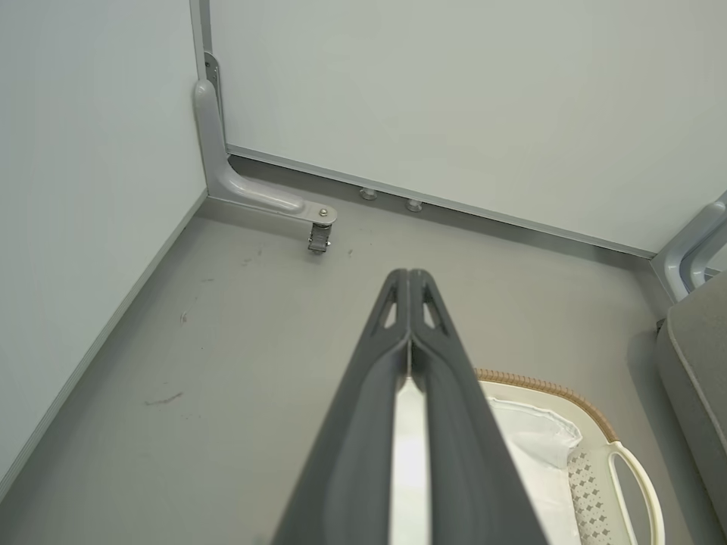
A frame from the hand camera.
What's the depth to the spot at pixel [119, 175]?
39.0 centimetres
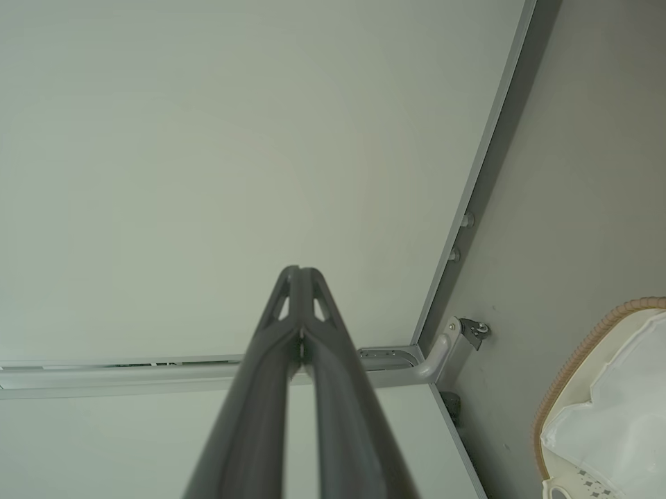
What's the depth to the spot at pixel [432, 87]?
60.4 centimetres
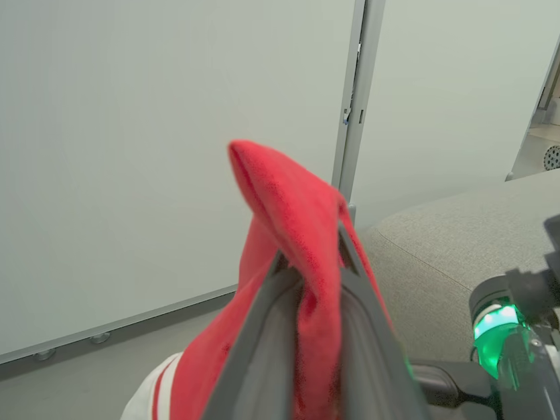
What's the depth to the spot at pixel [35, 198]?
52.3 centimetres
